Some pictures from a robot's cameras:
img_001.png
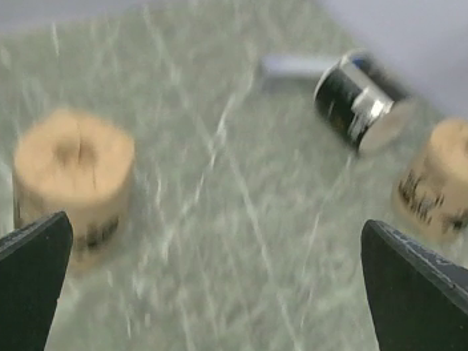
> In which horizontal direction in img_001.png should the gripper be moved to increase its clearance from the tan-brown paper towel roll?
right
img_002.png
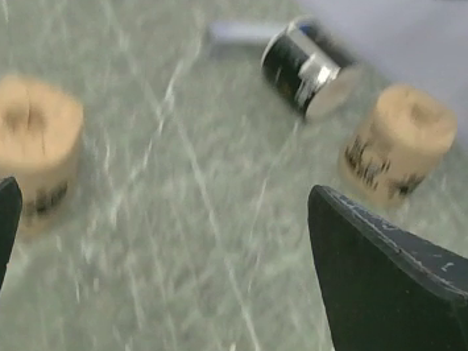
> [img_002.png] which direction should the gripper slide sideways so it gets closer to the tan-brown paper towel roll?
left
